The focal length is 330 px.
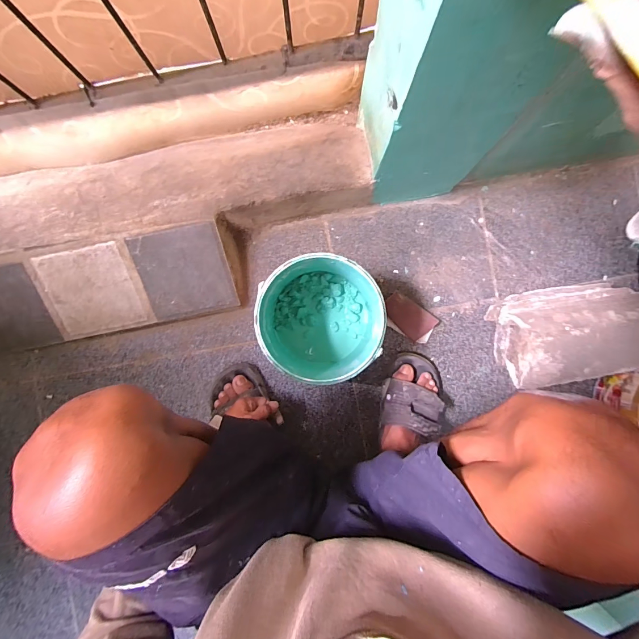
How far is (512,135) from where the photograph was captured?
0.468 m

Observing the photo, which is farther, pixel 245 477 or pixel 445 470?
pixel 245 477

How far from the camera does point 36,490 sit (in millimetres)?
206

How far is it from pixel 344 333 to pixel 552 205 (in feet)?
1.545

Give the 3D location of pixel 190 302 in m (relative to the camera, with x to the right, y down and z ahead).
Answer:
(-0.240, -0.032, 0.620)

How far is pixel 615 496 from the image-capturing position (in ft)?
0.611

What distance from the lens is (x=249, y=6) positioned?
45.1 cm

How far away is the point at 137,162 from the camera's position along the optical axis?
0.580 m

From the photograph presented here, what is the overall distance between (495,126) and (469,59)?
17.7 cm

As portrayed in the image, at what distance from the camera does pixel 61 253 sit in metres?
0.578

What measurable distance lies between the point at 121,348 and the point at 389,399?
53.1cm

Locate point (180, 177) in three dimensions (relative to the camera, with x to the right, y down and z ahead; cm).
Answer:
(-23.0, -23.5, 55.3)

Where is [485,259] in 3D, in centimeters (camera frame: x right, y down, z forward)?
(32.3, -11.8, 65.1)

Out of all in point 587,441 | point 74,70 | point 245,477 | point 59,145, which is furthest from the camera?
point 59,145

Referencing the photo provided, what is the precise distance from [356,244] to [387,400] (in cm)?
29.9

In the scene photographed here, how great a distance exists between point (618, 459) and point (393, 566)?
198 millimetres

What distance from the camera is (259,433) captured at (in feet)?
1.134

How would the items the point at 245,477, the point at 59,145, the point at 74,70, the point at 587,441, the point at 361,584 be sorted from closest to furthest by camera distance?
the point at 587,441, the point at 361,584, the point at 245,477, the point at 74,70, the point at 59,145

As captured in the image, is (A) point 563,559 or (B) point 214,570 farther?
(B) point 214,570

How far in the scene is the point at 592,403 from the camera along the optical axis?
0.241 meters

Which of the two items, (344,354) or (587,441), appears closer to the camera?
(587,441)

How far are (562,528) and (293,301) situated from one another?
499 millimetres

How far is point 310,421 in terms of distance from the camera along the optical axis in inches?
25.63
